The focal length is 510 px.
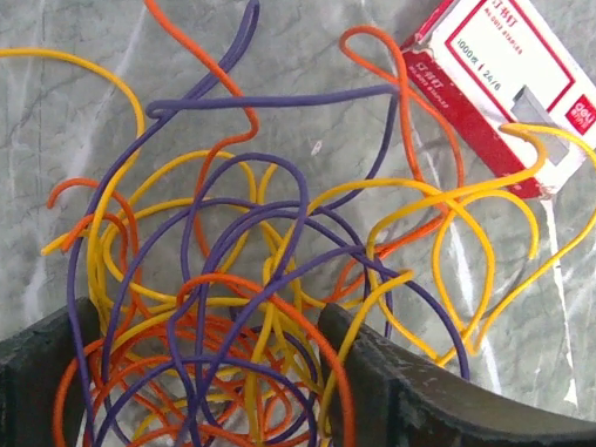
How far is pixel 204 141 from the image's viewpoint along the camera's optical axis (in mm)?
153

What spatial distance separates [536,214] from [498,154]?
34 mm

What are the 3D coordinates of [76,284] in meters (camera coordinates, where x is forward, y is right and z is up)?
(0.143, -0.066, -0.018)

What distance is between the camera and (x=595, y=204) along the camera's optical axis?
20.6cm

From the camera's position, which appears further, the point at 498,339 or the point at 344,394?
the point at 498,339

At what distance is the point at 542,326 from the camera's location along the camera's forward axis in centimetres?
20.2

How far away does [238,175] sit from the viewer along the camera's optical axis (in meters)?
0.157

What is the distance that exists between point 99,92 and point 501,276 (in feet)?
0.497

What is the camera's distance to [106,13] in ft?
0.463

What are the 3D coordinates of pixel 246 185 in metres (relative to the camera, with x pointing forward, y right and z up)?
(0.158, -0.016, 0.012)

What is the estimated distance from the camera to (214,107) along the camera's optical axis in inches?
5.86

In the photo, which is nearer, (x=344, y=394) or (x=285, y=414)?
(x=344, y=394)

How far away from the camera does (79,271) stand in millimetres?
142

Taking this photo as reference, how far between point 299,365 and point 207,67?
0.092m

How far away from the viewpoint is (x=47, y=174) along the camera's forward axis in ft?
0.453

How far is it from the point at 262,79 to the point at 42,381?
106mm

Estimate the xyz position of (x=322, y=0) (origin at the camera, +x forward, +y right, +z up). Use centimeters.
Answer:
(16.2, 0.7, 6.9)

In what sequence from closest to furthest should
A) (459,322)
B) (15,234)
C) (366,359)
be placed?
(366,359) → (15,234) → (459,322)

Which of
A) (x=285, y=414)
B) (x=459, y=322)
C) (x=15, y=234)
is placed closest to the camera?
(x=15, y=234)

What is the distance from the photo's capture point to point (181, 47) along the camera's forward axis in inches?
5.85

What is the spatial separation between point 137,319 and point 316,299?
0.192ft

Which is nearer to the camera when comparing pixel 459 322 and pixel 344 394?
pixel 344 394
